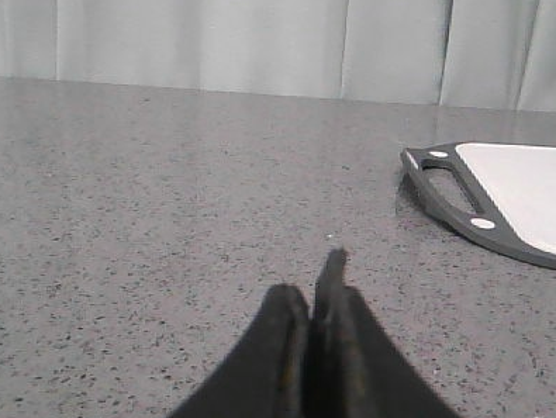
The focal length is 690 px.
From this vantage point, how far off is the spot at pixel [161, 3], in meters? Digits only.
0.741
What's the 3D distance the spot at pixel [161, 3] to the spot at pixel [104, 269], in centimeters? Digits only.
45.1
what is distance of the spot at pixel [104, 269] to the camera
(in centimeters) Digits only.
36.8
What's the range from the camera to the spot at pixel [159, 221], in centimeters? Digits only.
43.0
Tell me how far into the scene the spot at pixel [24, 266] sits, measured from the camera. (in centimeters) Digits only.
36.8
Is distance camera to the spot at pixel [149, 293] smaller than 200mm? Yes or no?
no
